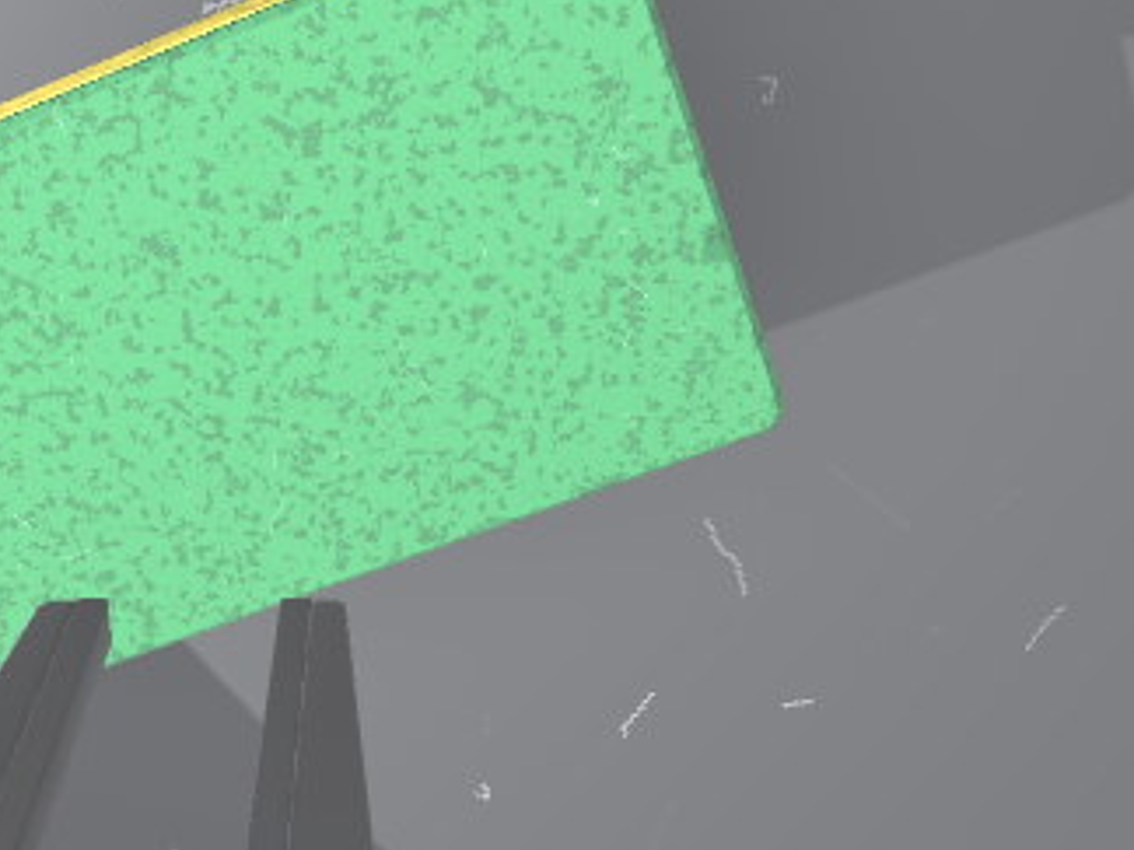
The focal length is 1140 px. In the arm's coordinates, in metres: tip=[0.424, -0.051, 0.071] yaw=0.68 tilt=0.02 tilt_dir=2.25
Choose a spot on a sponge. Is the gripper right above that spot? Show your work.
Sponge: pixel (288, 285)
Where the gripper would land: (245, 427)
Offset right in the picture ≈ 0.004 m
Offset up in the picture ≈ 0.016 m
Picture right, in the arm's axes = (cos(yaw), sin(yaw)) = (cos(0.68), sin(0.68)) = (0.778, 0.629)
Picture up, in the arm's axes = (-sin(yaw), cos(yaw)) = (-0.629, 0.778)
Move = offset right * picture right + offset up * picture up = 0.004 * (0.778, 0.629) + 0.016 * (-0.629, 0.778) = (-0.007, 0.015) m
Goal = tip + move = (0.424, -0.051) + (-0.007, 0.015) = (0.417, -0.036) m
Distance to move = sqrt((-0.007)^2 + 0.015^2) = 0.017 m
Lined up (within 0.02 m)? 0.017 < 0.02, so yes
